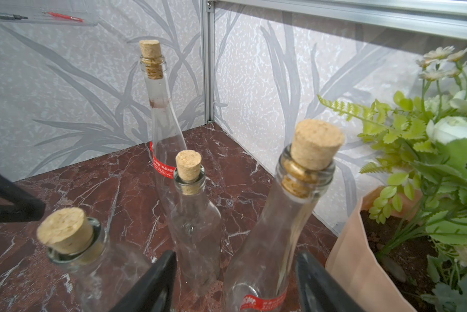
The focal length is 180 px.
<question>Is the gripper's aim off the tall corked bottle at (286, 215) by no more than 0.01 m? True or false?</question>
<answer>False.</answer>
